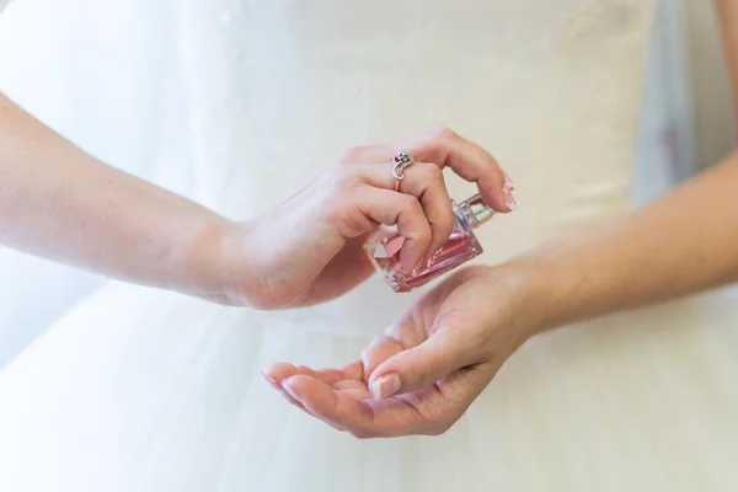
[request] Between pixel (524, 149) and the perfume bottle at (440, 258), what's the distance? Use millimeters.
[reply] 157
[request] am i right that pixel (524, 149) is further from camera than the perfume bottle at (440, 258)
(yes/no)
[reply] yes
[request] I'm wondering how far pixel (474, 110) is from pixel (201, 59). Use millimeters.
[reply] 191
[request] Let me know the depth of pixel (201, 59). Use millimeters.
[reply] 781
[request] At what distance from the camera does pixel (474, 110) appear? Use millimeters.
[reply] 767
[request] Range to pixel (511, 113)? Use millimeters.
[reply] 768
